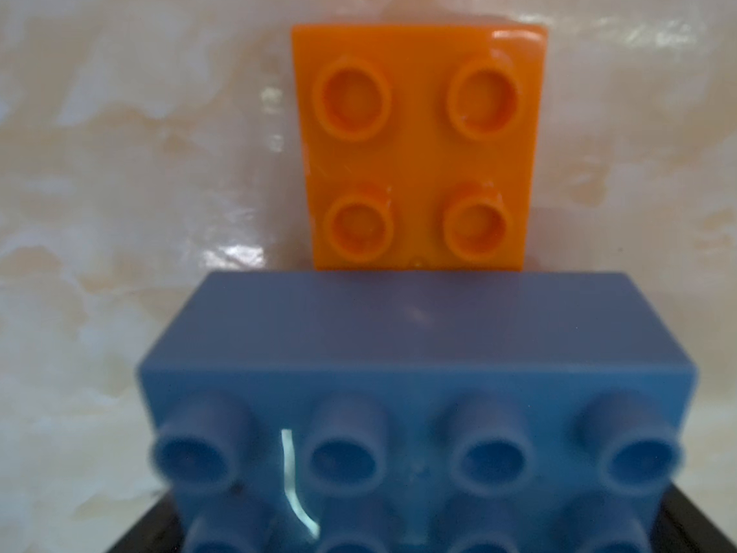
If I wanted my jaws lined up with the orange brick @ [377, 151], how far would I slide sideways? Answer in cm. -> left 0.6 centimetres
